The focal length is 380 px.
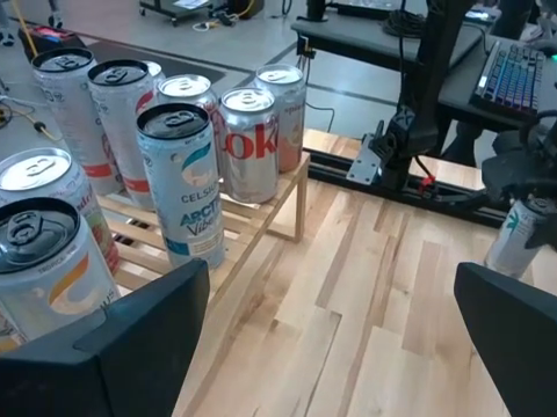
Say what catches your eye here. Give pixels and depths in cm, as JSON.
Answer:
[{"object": "pale can", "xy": [515, 233], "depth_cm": 46.2}, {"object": "shelf", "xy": [262, 214], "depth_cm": 44.0}]

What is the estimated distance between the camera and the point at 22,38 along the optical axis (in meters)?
2.714

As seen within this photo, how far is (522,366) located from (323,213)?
613mm

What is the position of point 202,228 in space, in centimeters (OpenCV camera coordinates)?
(-6.6, 1.8, 33.3)

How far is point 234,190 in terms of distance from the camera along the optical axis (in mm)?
436

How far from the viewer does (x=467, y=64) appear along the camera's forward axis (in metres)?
1.039

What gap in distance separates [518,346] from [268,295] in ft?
1.616

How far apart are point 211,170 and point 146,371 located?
24.6 centimetres

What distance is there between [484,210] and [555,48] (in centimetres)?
85.5

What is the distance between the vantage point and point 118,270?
377mm

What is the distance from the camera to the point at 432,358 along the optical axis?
1.577 feet

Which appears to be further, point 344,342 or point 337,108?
point 337,108

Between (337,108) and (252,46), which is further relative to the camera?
(252,46)

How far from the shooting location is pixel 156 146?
272 mm

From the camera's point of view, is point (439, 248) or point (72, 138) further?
point (439, 248)

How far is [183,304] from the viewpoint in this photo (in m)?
0.089

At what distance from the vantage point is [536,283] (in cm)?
57.2

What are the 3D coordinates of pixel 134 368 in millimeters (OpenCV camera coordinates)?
(-26, 29, 69)
